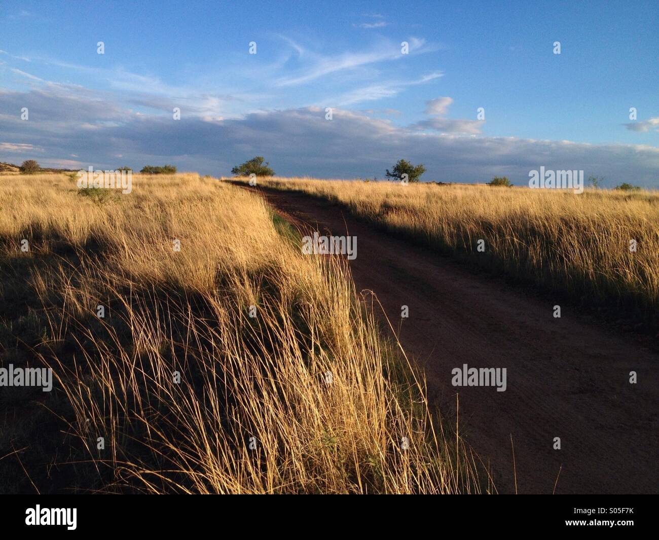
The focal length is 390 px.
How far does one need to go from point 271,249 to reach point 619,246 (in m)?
5.84

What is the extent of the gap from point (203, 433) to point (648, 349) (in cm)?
476

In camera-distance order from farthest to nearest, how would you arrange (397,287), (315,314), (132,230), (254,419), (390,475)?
(132,230)
(397,287)
(315,314)
(254,419)
(390,475)

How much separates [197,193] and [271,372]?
16.6m

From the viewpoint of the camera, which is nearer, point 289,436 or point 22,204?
point 289,436

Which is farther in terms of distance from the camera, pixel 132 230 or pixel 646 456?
pixel 132 230

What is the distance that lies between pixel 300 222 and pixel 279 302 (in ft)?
27.6

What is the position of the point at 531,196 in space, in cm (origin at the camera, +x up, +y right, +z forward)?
(273, 748, 1443)

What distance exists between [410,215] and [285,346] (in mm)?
10312

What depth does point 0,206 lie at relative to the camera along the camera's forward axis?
12.1 m

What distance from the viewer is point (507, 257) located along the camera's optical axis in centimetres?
762

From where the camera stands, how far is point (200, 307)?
5121 millimetres

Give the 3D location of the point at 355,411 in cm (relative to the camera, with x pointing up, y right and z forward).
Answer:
(-92, 17, 253)

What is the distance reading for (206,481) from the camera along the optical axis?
2.47m

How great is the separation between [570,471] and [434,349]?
1.86 m

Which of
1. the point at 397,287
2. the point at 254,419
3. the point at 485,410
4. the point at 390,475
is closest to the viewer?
the point at 390,475

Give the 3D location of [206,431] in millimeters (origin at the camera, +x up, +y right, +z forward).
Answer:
(-1232, -940, 2971)

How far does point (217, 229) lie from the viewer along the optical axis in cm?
791

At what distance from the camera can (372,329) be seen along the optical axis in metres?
3.89

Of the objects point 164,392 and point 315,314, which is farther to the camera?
point 315,314

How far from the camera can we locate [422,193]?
19.0m

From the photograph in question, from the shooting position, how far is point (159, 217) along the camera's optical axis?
9.95 m

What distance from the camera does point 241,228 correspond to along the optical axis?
25.2 feet
